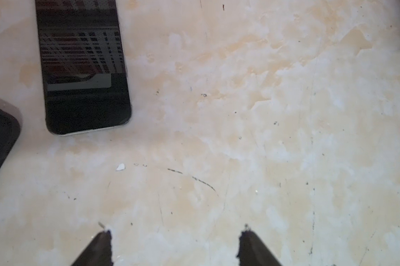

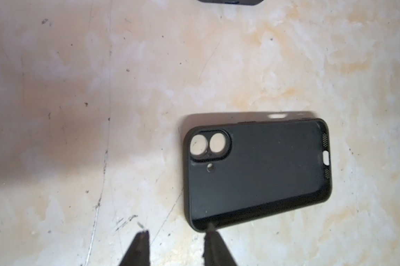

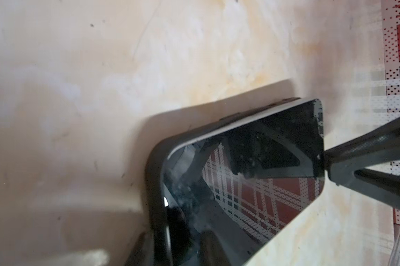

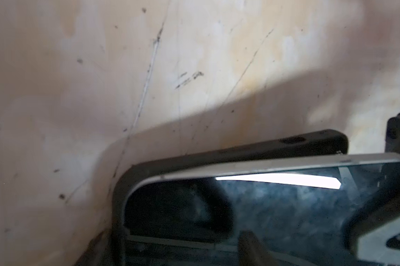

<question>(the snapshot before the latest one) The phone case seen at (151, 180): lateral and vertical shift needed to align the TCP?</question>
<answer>left 0.8 cm and up 2.3 cm</answer>
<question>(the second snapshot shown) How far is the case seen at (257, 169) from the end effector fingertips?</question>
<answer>about 12.9 cm</answer>
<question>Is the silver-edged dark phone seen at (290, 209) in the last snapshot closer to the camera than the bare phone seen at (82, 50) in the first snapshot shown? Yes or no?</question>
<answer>yes</answer>
